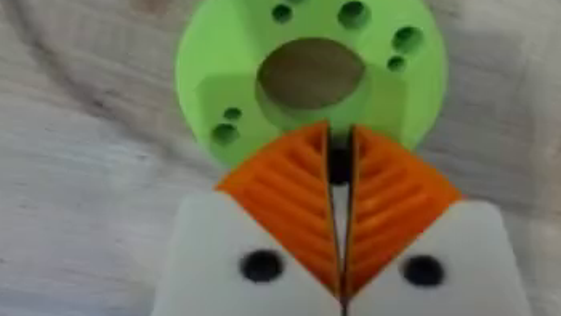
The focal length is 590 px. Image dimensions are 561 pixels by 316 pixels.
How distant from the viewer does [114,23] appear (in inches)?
7.83

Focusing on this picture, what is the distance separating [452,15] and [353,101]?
0.045 meters

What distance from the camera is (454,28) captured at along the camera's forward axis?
197 millimetres

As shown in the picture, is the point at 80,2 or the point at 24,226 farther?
the point at 24,226

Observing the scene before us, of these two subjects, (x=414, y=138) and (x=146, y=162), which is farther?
(x=146, y=162)

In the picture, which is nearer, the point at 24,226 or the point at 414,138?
the point at 414,138

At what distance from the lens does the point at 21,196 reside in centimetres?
24.3

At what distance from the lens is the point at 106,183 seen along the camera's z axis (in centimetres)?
23.9

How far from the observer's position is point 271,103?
207 mm

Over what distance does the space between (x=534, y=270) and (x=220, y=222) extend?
0.173 metres

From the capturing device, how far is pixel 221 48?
181mm

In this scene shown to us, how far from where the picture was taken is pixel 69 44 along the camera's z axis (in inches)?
8.02

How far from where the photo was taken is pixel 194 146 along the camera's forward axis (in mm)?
228

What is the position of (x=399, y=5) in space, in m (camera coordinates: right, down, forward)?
(0.036, -0.046, 0.172)

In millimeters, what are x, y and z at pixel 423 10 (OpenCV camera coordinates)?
(43, -45, 172)

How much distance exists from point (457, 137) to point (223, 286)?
0.401ft

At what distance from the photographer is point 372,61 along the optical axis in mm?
182

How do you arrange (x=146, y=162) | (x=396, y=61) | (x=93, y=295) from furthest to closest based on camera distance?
(x=93, y=295) > (x=146, y=162) > (x=396, y=61)

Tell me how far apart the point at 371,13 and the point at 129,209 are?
131 millimetres

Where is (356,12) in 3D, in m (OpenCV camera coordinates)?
(0.024, -0.046, 0.179)

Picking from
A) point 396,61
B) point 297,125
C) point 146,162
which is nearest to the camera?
point 396,61
